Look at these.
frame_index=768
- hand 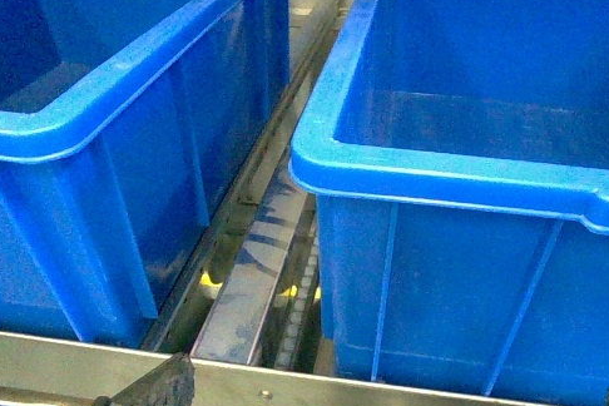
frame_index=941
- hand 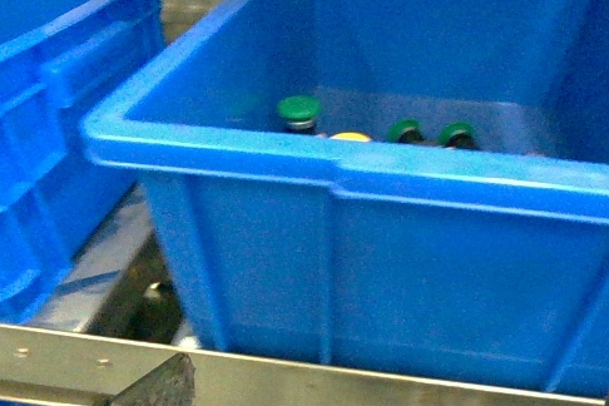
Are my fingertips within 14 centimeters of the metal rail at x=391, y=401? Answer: no
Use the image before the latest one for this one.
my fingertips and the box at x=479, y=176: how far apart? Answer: Around 10.3 centimeters, I'd say.
